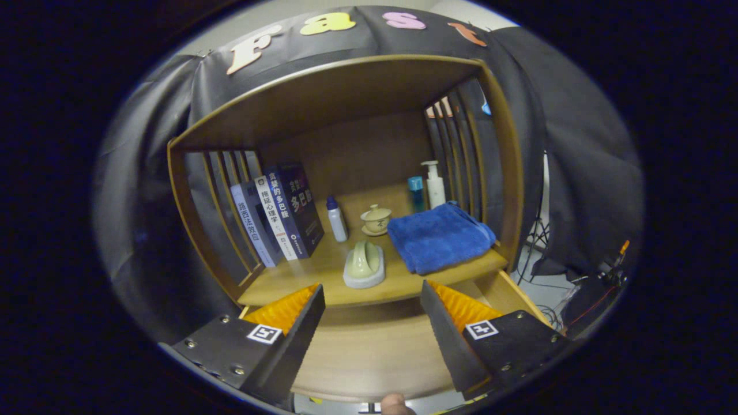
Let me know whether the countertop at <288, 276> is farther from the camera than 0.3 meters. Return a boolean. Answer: true
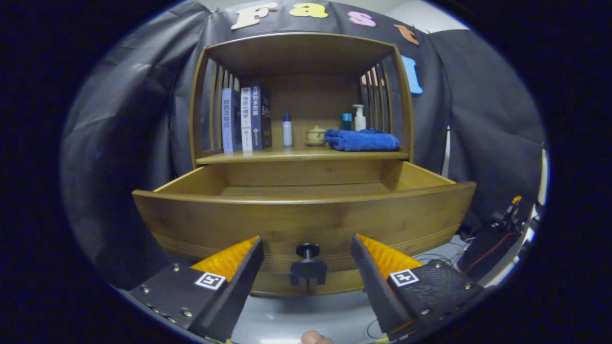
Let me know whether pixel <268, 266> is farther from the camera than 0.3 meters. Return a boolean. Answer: false
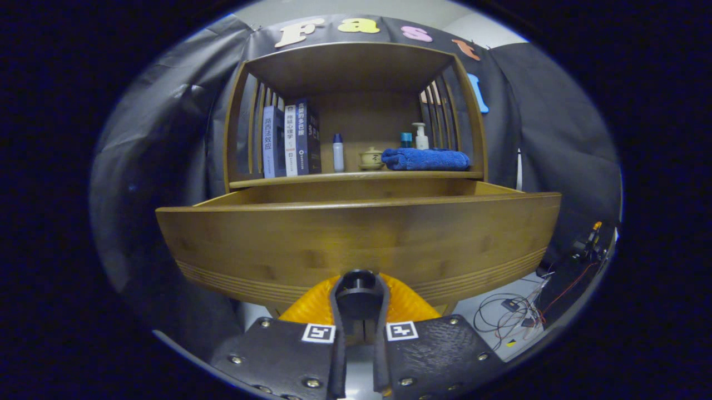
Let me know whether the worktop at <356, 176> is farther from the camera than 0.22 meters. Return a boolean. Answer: true
